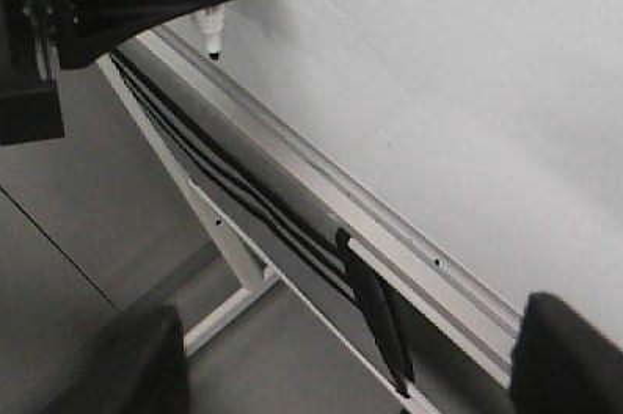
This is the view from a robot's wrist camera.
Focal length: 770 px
How far is the whiteboard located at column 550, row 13 from the end of the gripper fingers, in cm? Round it. -> 11
